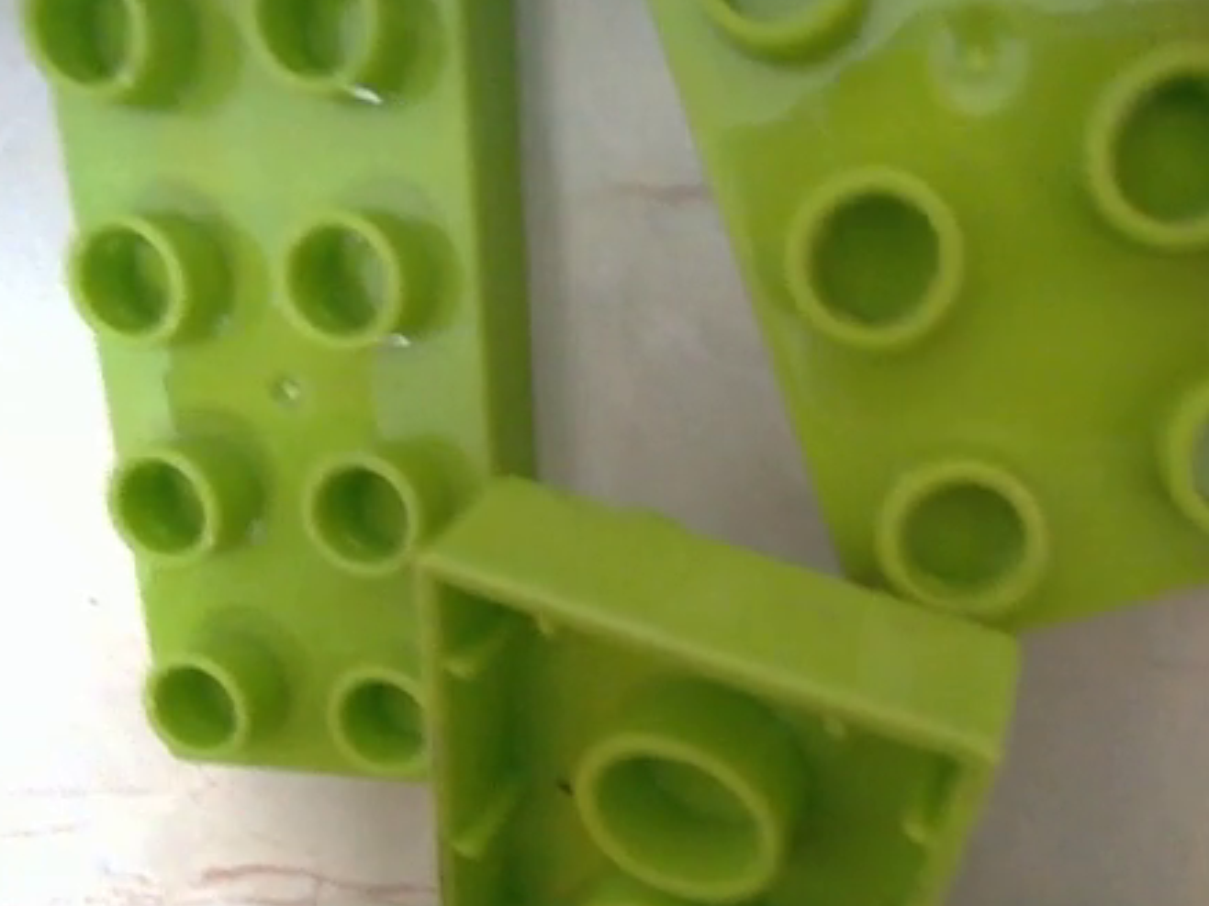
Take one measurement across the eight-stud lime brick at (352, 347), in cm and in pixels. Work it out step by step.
Physical size ~ 3.2 cm
Endpoints: (101, 358), (527, 341)
Size in the image = sqrt((527 - 101)**2 + (358 - 341)**2) = 426 px
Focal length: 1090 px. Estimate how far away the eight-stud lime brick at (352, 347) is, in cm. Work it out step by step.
Distance = focal length * physical size / size in the image = 1090 * 3.2 / 426 = 8.2 cm
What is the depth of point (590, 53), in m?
0.08
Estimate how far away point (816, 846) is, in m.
0.07
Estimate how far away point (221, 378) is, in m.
0.08
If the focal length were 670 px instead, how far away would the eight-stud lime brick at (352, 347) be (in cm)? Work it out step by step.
Distance = focal length * physical size / size in the image = 670 * 3.2 / 426 = 5.0 cm
